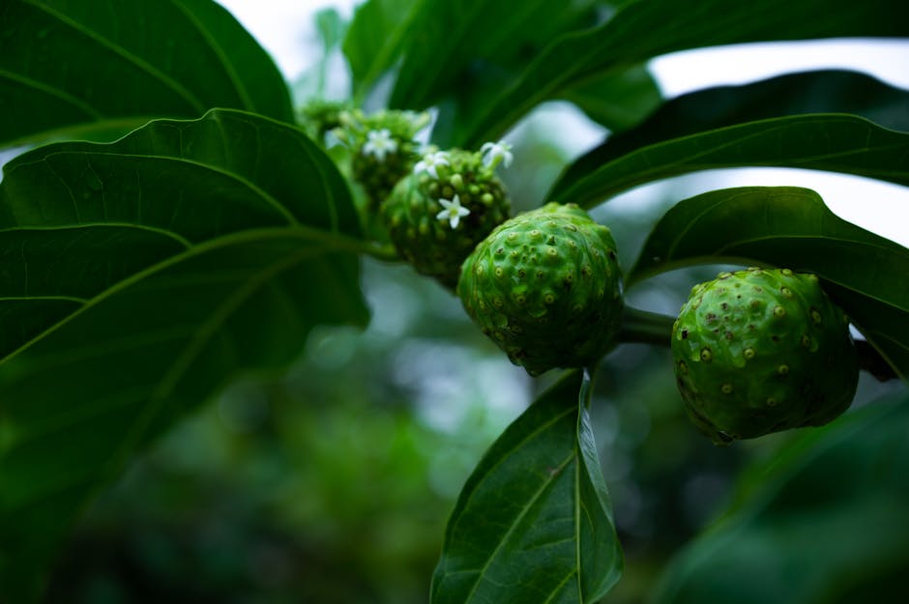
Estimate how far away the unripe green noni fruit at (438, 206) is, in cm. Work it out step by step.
Opposite edges: (499, 143), (405, 262)
Real span ≈ 4.1 cm
Span in the image = √((499 − 405)² + (262 − 143)²) = 152 px
Focal length ≈ 1280 px
Depth = focal length × real span ÷ span in the image = 1280 × 4.1 ÷ 152 = 34.5 cm
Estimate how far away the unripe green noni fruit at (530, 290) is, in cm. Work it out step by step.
Opposite edges: (538, 208), (538, 376)
Real span ≈ 4.0 cm
Span in the image = 376 − 208 = 168 px
Depth = focal length × real span ÷ span in the image = 1280 × 4.0 ÷ 168 = 30.5 cm
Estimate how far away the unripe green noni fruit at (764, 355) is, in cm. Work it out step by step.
Opposite edges: (671, 355), (857, 355)
Real span ≈ 4.2 cm
Span in the image = 857 − 671 = 186 px
Depth = focal length × real span ÷ span in the image = 1280 × 4.2 ÷ 186 = 28.9 cm
